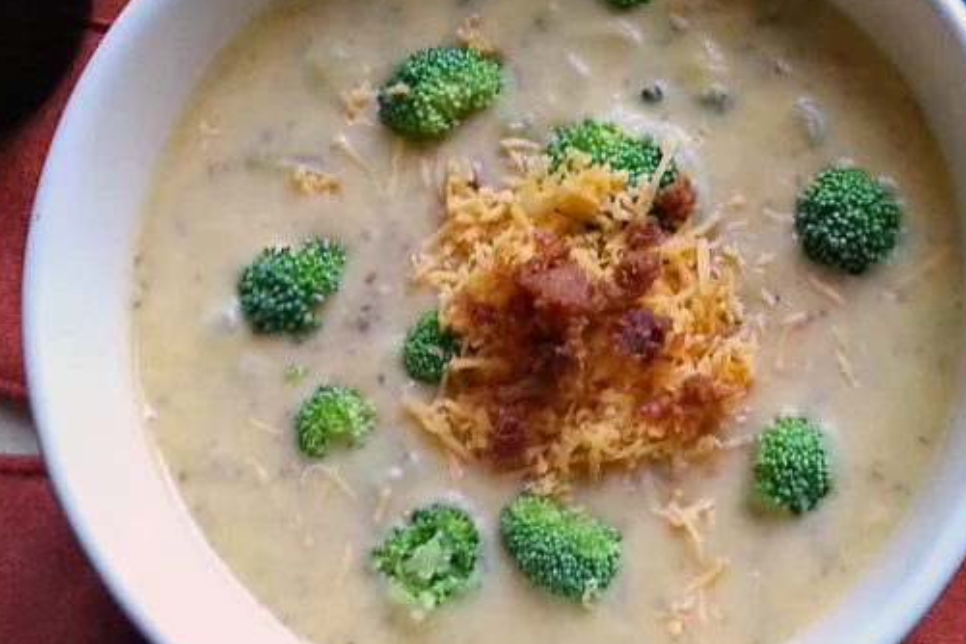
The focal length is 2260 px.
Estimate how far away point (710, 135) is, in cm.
31.0
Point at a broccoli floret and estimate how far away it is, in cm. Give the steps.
Location: (438, 91)
Endpoints: (380, 114), (500, 66)
Apparent size = √((500 − 380)² + (114 − 66)²) = 129 px
Real size ≈ 1.8 cm
Depth = focal length × real size ÷ apparent size = 2260 × 1.8 ÷ 129 = 31.5 cm
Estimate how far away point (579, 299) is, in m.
0.29
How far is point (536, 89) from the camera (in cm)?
31.3
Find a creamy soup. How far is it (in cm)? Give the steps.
Location: (388, 197)
Endpoints: (134, 324), (961, 290)
Apparent size = √((961 − 134)² + (324 − 290)²) = 828 px
Real size ≈ 11.3 cm
Depth = focal length × real size ÷ apparent size = 2260 × 11.3 ÷ 828 = 30.8 cm
